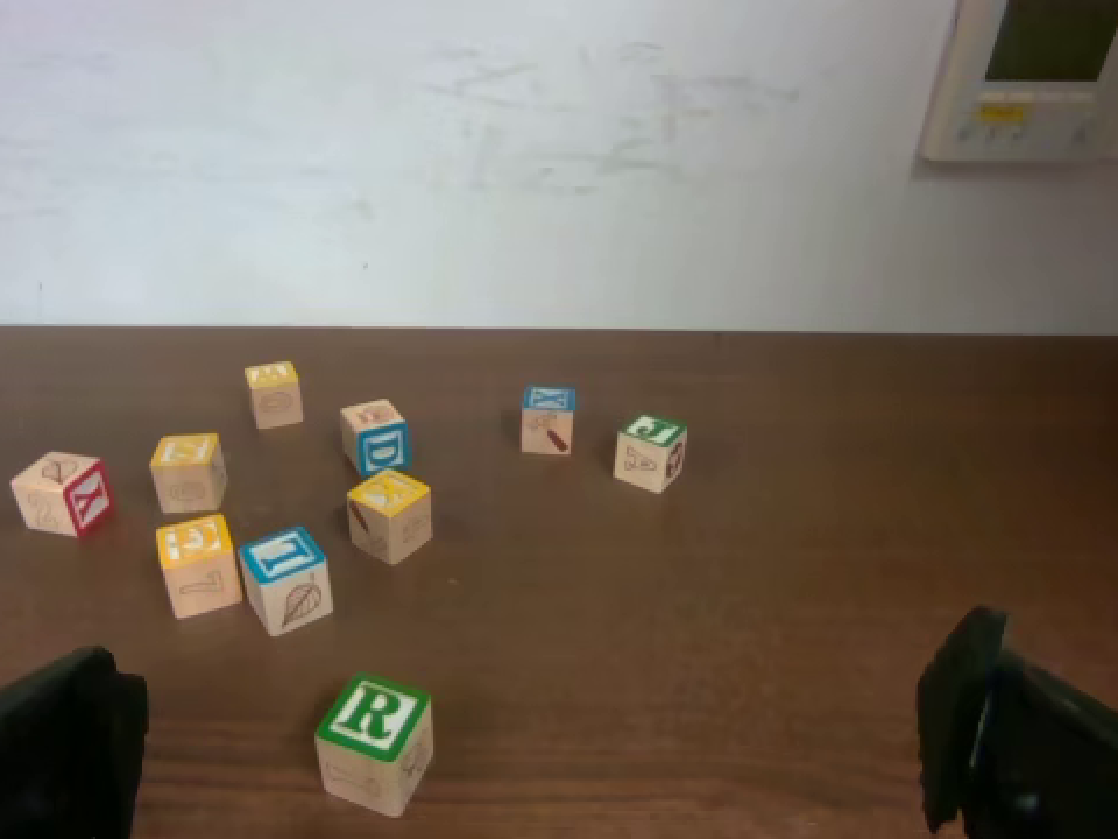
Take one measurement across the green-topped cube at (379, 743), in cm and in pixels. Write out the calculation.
Real size ≈ 4.0 cm
Endpoints: (325, 723), (430, 763)
Size in the image = sqrt((430 - 325)^2 + (763 - 723)^2) = 112 px
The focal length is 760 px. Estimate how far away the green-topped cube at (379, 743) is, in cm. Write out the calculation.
Depth = focal length * real size / size in the image = 760 * 4.0 / 112 = 27.1 cm
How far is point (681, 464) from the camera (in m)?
0.45
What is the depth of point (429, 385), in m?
0.54
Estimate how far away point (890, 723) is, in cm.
29.3
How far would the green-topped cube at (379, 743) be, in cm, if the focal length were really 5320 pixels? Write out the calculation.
Depth = focal length * real size / size in the image = 5320 * 4.0 / 112 = 190.0 cm
